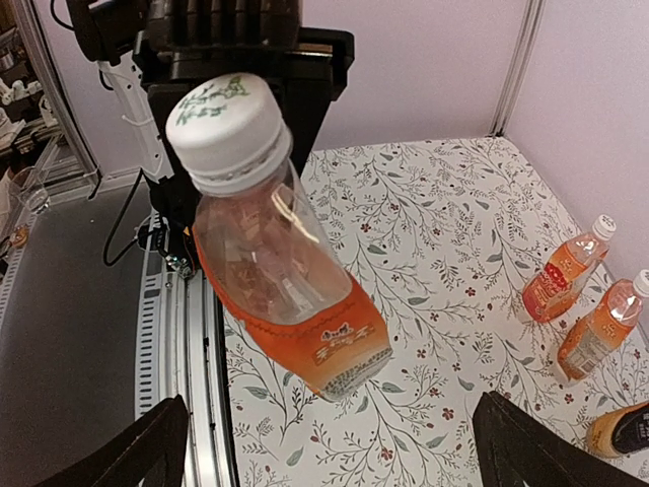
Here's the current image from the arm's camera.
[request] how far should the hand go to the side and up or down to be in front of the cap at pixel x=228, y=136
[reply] Left: 24 mm, up: 77 mm.
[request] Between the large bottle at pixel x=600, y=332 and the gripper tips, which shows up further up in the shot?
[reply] The large bottle at pixel x=600, y=332.
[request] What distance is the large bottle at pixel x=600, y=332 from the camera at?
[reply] About 327 mm.
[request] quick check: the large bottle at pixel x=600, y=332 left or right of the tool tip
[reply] Right.
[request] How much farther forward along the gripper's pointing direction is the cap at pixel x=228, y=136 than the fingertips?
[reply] About 17 mm.
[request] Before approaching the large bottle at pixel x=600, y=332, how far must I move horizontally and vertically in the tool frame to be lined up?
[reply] Right: 342 mm, down: 154 mm.
